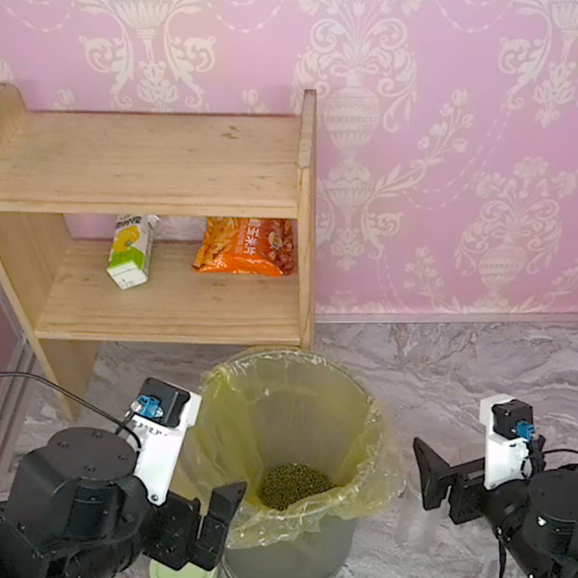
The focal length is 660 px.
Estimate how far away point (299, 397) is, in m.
0.866
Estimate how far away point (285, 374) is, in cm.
83.1
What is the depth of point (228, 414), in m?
0.833
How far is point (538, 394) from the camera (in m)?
1.125
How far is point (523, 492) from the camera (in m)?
0.669
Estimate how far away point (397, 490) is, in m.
0.745
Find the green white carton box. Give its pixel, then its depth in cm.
(129, 263), 94.2 cm
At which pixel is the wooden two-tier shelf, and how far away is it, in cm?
(57, 289), 97.9 cm
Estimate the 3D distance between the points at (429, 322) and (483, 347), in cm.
11.1
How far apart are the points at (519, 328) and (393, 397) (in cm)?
29.1
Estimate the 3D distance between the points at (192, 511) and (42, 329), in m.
0.529
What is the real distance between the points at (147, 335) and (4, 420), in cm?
38.7
